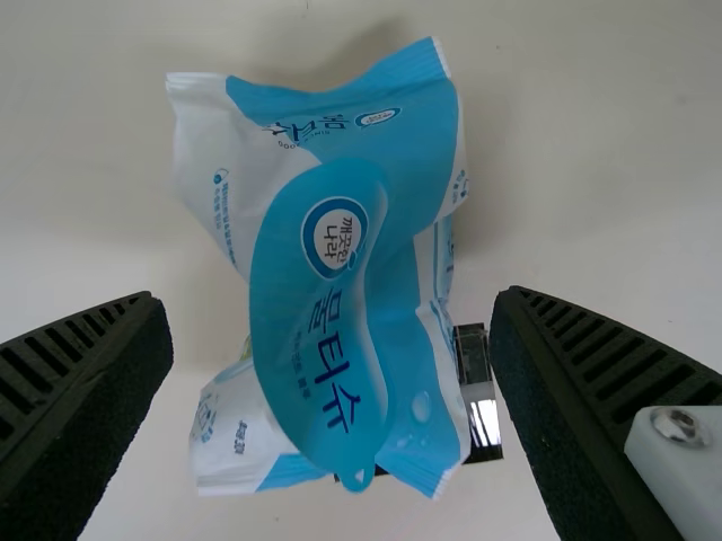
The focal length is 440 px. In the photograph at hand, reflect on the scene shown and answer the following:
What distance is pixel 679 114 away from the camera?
0.491 ft

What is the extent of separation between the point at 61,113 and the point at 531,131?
171 millimetres

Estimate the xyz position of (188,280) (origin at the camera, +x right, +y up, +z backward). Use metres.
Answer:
(-0.067, -0.006, -0.171)

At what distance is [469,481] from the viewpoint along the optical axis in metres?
0.179

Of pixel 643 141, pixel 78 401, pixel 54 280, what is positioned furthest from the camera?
pixel 54 280

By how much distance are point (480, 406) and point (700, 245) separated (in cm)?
9.9

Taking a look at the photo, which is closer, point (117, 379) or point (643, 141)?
point (117, 379)

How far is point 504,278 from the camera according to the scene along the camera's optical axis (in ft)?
0.537

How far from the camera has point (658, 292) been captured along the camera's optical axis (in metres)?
0.161

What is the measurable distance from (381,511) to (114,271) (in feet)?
0.483

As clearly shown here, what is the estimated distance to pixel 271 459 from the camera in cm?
11.3

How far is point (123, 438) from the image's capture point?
0.298 ft

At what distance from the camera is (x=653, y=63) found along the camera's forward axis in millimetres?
147

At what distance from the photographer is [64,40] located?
0.514ft

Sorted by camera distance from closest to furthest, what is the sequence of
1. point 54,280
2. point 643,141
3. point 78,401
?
point 78,401 < point 643,141 < point 54,280

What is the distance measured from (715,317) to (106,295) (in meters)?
0.234

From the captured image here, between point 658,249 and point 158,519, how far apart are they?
9.13 inches

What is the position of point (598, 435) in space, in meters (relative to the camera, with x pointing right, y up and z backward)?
(0.038, -0.027, -0.070)

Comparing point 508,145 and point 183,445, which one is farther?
point 183,445

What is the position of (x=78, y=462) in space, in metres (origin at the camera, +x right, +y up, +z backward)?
(-0.049, -0.034, -0.075)

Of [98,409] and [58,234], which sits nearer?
[98,409]

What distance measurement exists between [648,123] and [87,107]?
20.1 centimetres

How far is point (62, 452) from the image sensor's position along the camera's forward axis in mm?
70
